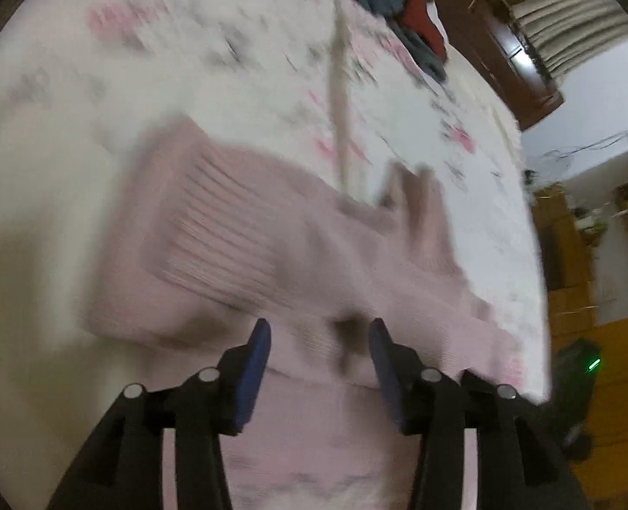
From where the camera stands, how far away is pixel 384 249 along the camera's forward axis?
0.258 metres

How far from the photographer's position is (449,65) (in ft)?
2.398

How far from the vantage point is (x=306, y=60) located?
288 millimetres

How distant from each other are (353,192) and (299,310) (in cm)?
13.6

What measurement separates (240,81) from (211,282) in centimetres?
20.1

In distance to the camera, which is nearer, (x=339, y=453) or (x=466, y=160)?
(x=339, y=453)

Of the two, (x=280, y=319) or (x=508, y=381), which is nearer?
(x=280, y=319)

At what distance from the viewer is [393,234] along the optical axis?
0.871 feet

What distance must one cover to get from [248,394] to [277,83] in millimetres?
292

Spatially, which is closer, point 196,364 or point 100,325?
point 100,325

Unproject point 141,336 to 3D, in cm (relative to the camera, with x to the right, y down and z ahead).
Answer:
(-9.7, 4.5, 12.0)

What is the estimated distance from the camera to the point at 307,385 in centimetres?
17.5

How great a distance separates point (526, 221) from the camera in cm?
77.1

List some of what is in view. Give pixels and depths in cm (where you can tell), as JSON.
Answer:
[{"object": "floral bedsheet", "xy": [188, 56], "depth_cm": 18.7}, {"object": "curtain", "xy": [572, 26]}, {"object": "wooden headboard", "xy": [503, 48]}, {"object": "small pink knitted sweater", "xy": [249, 236], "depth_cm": 18.2}]

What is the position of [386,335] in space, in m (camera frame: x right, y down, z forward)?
(0.029, 0.032, 0.100)

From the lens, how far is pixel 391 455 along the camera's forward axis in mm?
192

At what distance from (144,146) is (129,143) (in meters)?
0.013

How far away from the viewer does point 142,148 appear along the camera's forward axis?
148mm
